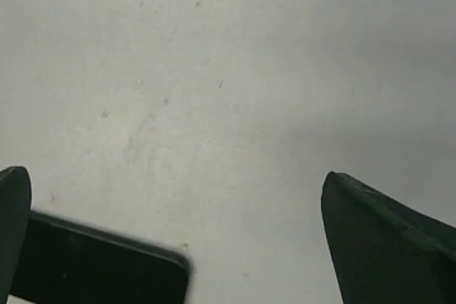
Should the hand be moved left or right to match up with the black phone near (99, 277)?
Left
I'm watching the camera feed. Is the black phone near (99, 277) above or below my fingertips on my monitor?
Below
